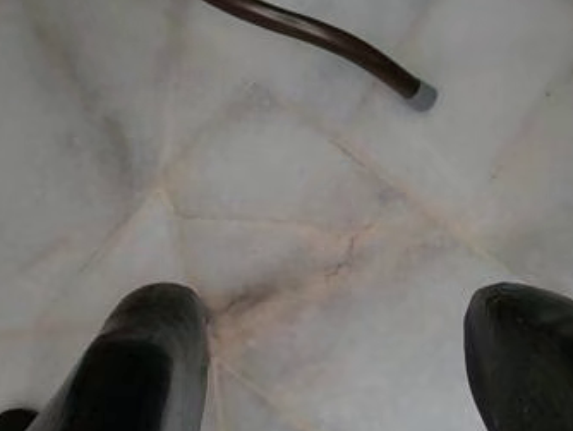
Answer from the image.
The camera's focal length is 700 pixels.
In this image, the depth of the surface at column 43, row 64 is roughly 76.6 cm.
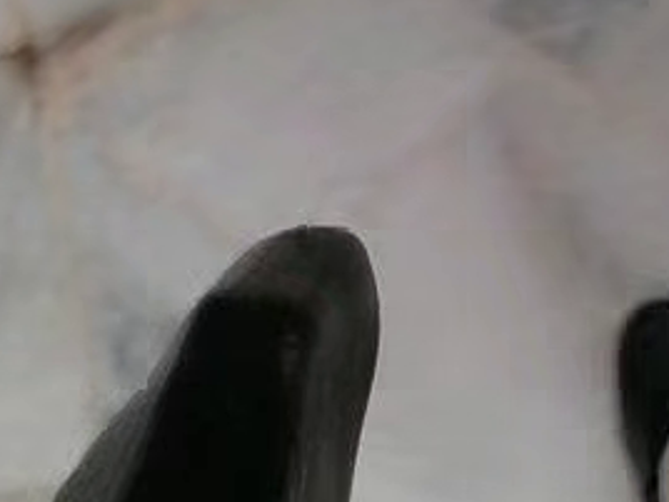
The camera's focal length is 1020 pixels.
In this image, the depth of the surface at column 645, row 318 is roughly 65.7 cm.
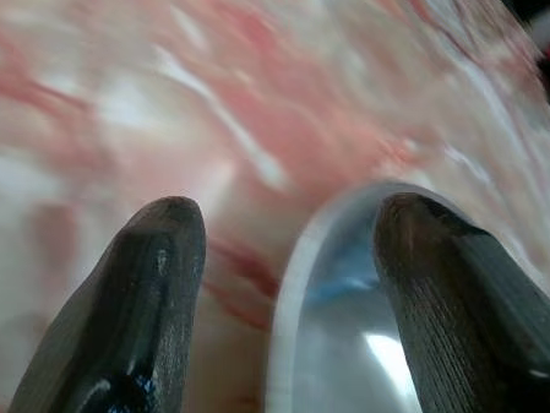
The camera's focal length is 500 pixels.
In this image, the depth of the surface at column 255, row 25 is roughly 25.0 cm.
